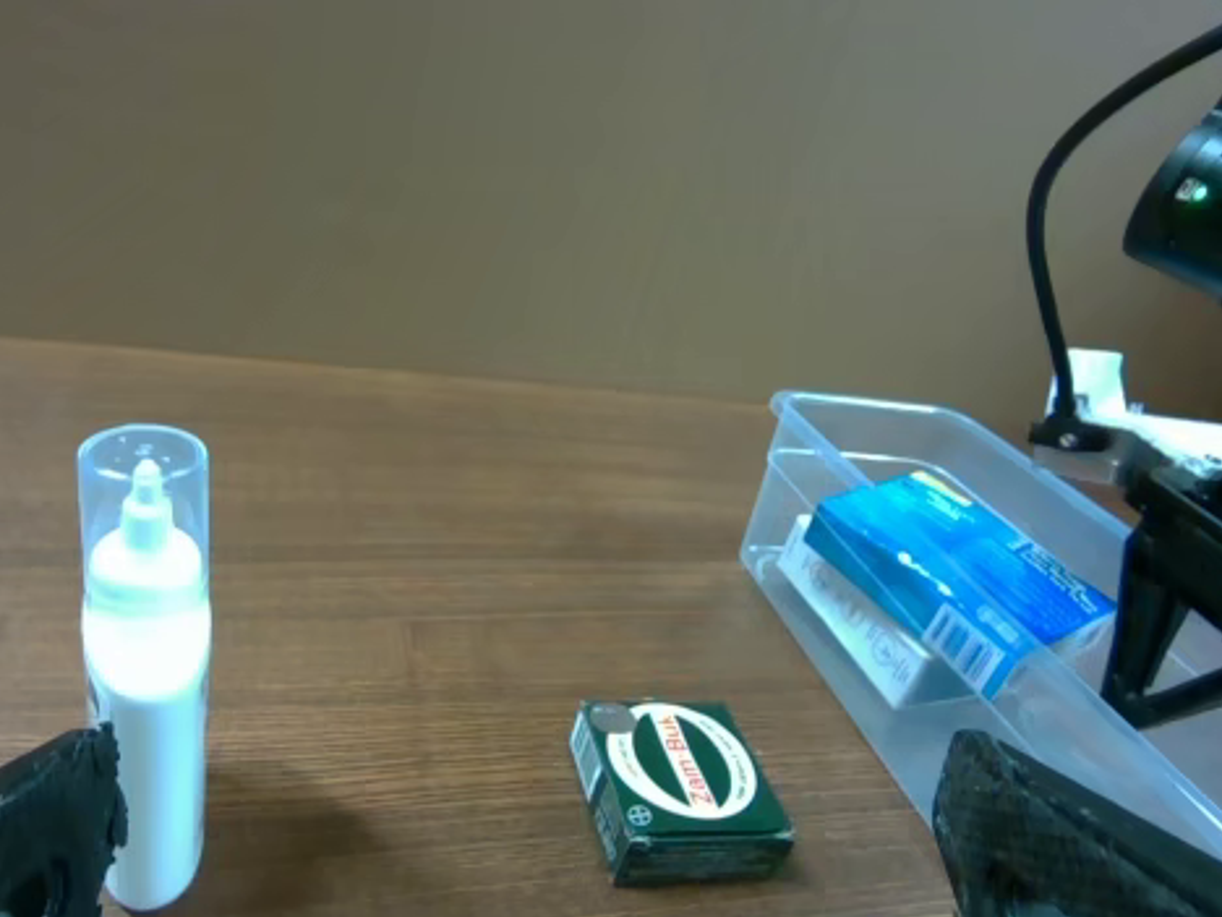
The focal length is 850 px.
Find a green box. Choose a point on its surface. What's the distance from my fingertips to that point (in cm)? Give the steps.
Where the fingertips would meet: pixel (527, 772), depth ≈ 9.5 cm
Green box: pixel (685, 811), depth ≈ 28.6 cm
Forward = object depth − fingertip depth = 28.6 − 9.5 = 19.1 cm
Right of the fingertips ≈ 5.2 cm
Down from the fingertips ≈ 8.1 cm
Total distance = √(forward² + right² + down²) = √(19.1² + 5.2² + 8.1²) = 21.4 cm
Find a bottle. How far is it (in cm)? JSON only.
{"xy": [147, 617], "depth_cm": 19.9}
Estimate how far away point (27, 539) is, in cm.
38.1
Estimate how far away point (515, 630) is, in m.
0.394
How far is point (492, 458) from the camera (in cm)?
53.5
